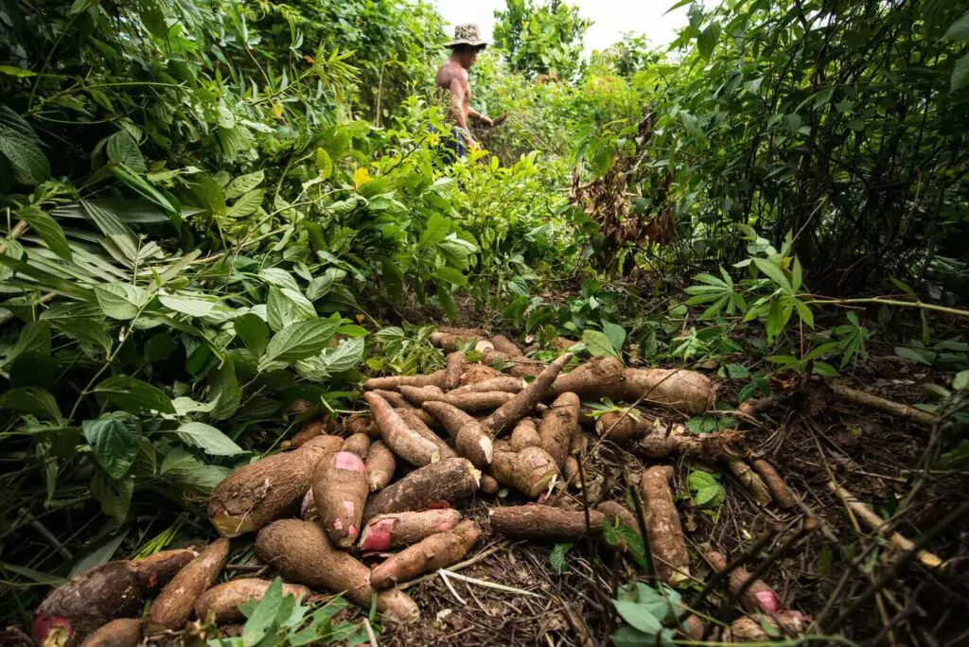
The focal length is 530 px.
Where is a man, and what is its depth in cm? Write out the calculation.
Pixel: (460, 85)
Edge pixels: (459, 157), (462, 25)
Apparent span = sqrt((462 - 459)^2 + (157 - 25)^2) = 132 px
Physical span: about 89.2 cm
Distance from the camera = focal length * physical span / apparent span = 530 * 89.2 / 132 = 358.2 cm
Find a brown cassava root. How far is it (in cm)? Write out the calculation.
Pixel: (325, 568)
Edge pixels: (259, 531), (418, 616)
Apparent span = sqrt((418 - 259)^2 + (616 - 531)^2) = 180 px
Physical span: about 36.3 cm
Distance from the camera = focal length * physical span / apparent span = 530 * 36.3 / 180 = 106.9 cm
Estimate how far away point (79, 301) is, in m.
1.171
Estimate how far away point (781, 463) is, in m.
1.125
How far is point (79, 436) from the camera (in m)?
1.066
